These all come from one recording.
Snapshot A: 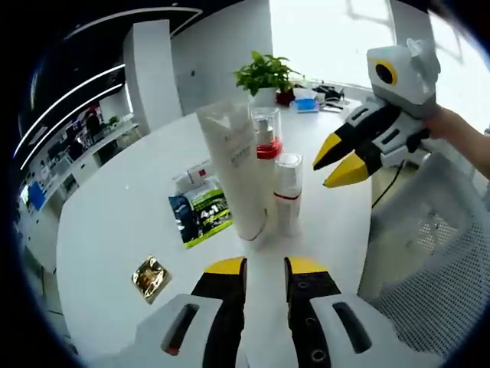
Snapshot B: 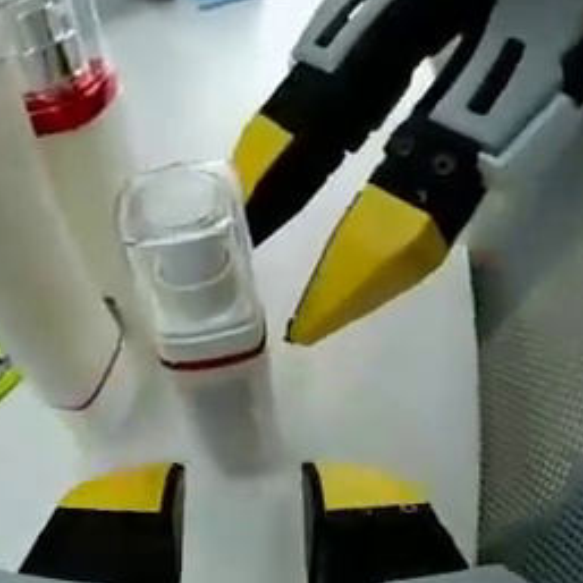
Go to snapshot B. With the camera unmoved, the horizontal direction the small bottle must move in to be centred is right.
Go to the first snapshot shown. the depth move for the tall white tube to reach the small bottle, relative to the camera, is farther
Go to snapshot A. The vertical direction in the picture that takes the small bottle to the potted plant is up.
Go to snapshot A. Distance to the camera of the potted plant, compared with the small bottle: farther.
